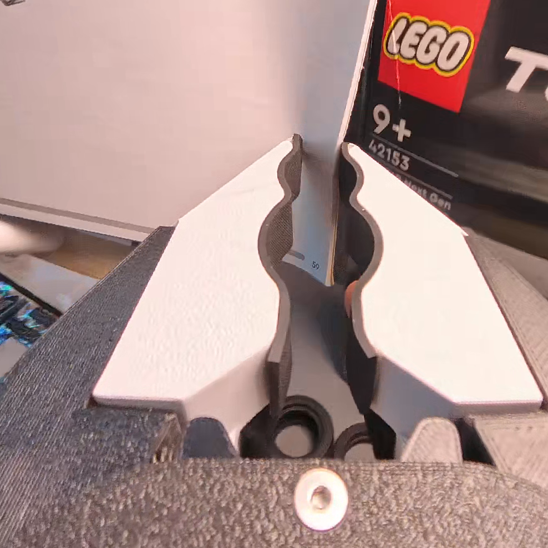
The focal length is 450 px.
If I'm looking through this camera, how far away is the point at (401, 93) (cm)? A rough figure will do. 16
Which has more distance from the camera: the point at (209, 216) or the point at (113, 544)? point at (209, 216)
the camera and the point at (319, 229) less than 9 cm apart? no
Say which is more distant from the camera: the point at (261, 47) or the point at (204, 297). point at (261, 47)
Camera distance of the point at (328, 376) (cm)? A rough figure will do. 32
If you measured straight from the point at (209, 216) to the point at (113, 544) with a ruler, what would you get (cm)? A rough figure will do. 6
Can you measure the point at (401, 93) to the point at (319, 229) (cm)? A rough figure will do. 7
